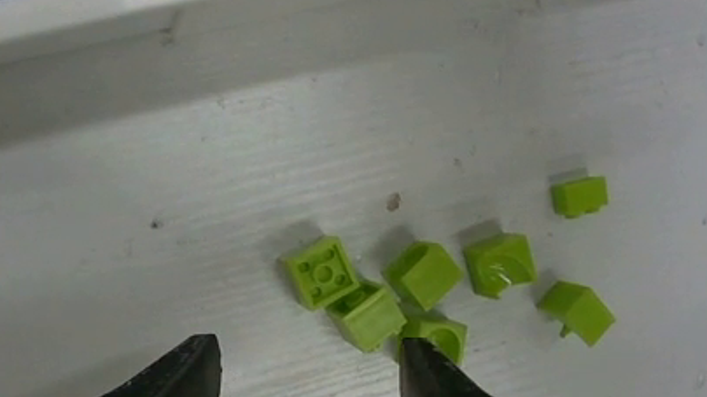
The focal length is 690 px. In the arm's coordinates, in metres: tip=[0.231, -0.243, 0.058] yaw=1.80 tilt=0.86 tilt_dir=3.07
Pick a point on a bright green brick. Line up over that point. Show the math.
Bright green brick: pixel (573, 303)
Where the gripper would land: (267, 319)
Gap right in the image ≈ 0.097 m
Gap up in the image ≈ 0.002 m
Image right, in the arm's axes = (cos(yaw), sin(yaw)) = (cos(1.80), sin(1.80)) = (-0.227, 0.974)
Image up, in the arm's axes = (-sin(yaw), cos(yaw)) = (-0.974, -0.227)
Move = gap right × image right + gap up × image up = 0.097 × (-0.227, 0.974) + 0.002 × (-0.974, -0.227) = (-0.024, 0.094) m
New position = tip + move = (0.231, -0.243) + (-0.024, 0.094) = (0.207, -0.149) m
Length of the move = √((-0.024)² + 0.094²) = 0.097 m
Lined up already (within 0.02 m)? 0.097 ≥ 0.02, so no
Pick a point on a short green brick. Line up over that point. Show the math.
Short green brick: pixel (324, 275)
Where the gripper would land: (267, 319)
Gap right in the image ≈ 0.015 m
Gap up in the image ≈ 0.013 m
Image right, in the arm's axes = (cos(yaw), sin(yaw)) = (cos(1.80), sin(1.80)) = (-0.227, 0.974)
Image up, in the arm's axes = (-sin(yaw), cos(yaw)) = (-0.974, -0.227)
Move = gap right × image right + gap up × image up = 0.015 × (-0.227, 0.974) + 0.013 × (-0.974, -0.227) = (-0.016, 0.012) m
New position = tip + move = (0.231, -0.243) + (-0.016, 0.012) = (0.215, -0.231) m
Length of the move = √((-0.016)² + 0.012²) = 0.02000 m
Lined up already (within 0.02 m)? 0.02000 ≥ 0.02, so no
